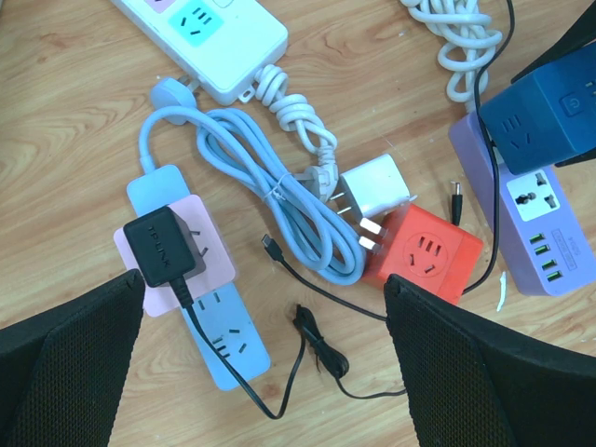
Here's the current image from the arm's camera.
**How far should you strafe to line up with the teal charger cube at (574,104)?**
Right 0.186 m

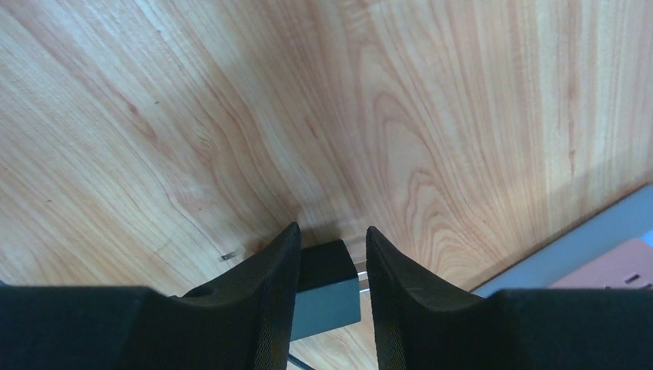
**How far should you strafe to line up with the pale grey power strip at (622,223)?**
Right 0.174 m

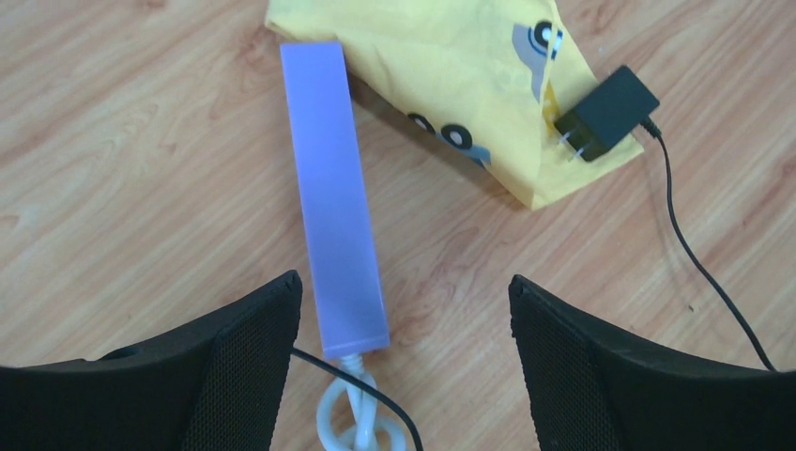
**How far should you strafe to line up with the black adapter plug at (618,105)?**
Right 0.126 m

